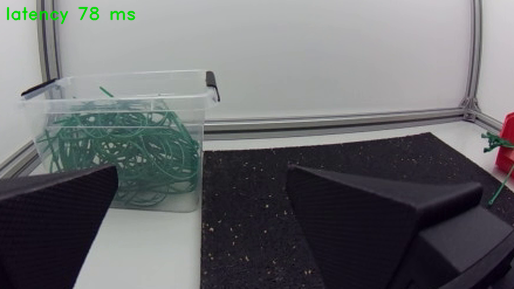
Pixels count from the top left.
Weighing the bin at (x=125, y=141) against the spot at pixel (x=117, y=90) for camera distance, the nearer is the bin at (x=125, y=141).
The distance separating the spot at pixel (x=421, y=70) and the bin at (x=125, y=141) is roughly 82 cm.
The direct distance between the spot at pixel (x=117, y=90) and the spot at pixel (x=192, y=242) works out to 29 cm.
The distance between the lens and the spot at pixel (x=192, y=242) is 31 cm.
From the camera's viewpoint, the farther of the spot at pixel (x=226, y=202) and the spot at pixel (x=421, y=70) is the spot at pixel (x=421, y=70).
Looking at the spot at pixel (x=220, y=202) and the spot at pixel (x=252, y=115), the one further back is the spot at pixel (x=252, y=115).
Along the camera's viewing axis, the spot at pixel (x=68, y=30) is 47 cm out.
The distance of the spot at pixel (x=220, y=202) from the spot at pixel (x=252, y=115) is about 32 cm.
